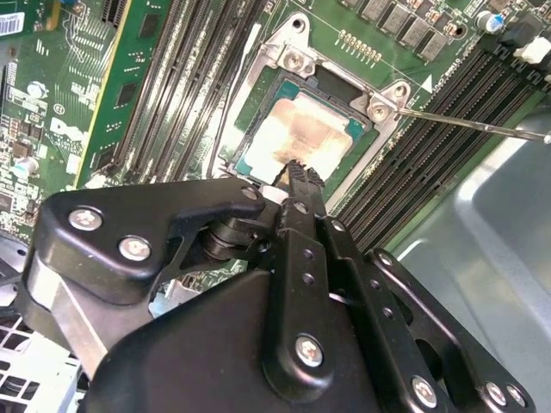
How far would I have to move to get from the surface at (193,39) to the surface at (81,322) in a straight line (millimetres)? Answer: 124 mm.
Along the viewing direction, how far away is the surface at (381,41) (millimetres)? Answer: 146 mm.
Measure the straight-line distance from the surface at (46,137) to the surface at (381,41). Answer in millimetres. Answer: 168 mm.
